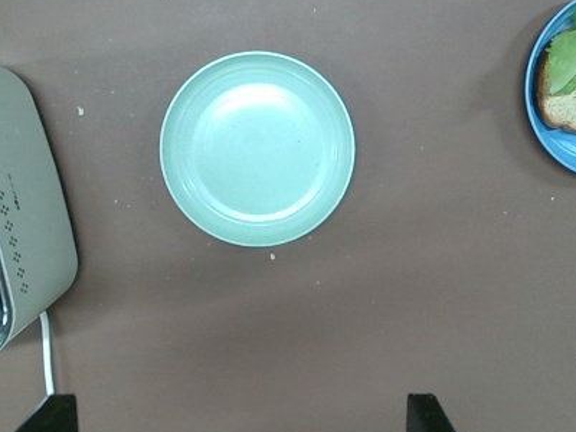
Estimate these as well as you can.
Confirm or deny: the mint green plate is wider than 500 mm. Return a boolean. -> false
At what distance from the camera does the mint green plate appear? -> around 582 mm
